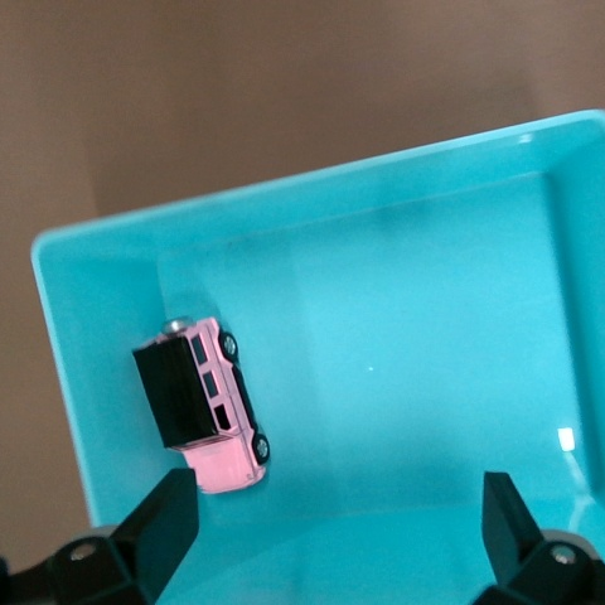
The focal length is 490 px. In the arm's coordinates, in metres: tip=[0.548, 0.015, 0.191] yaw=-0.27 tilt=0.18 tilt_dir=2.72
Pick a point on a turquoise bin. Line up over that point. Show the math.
Turquoise bin: pixel (436, 308)
Spot straight below the gripper: (404, 364)
Offset right in the image ≈ 0.022 m
Offset up in the image ≈ 0.040 m
Image right, in the arm's axes = (cos(yaw), sin(yaw)) = (cos(-0.27), sin(-0.27)) = (0.964, -0.267)
Image up, in the arm's axes = (-sin(yaw), cos(yaw)) = (0.267, 0.964)
Move = offset right × image right + offset up × image up = 0.022 × (0.964, -0.267) + 0.040 × (0.267, 0.964) = (0.032, 0.033) m
Target = tip + move = (0.548, 0.015) + (0.032, 0.033) = (0.580, 0.048) m
Length of the move = √(0.032² + 0.033²) = 0.046 m
Already lined up (within 0.02 m)? 0.046 ≥ 0.02, so no
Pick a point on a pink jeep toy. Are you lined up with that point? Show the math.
Pink jeep toy: pixel (192, 378)
Spot straight below the gripper: (404, 364)
Offset right in the image ≈ -0.141 m
Offset up in the image ≈ -0.004 m
Image right, in the arm's axes = (cos(yaw), sin(yaw)) = (cos(-0.27), sin(-0.27)) = (0.964, -0.267)
Image up, in the arm's axes = (-sin(yaw), cos(yaw)) = (0.267, 0.964)
Move = offset right × image right + offset up × image up = -0.141 × (0.964, -0.267) + (-0.004) × (0.267, 0.964) = (-0.137, 0.034) m
Target = tip + move = (0.548, 0.015) + (-0.137, 0.034) = (0.411, 0.049) m
Length of the move = √((-0.137)² + 0.034²) = 0.141 m
Lined up (within 0.02 m)? 0.141 ≥ 0.02, so no
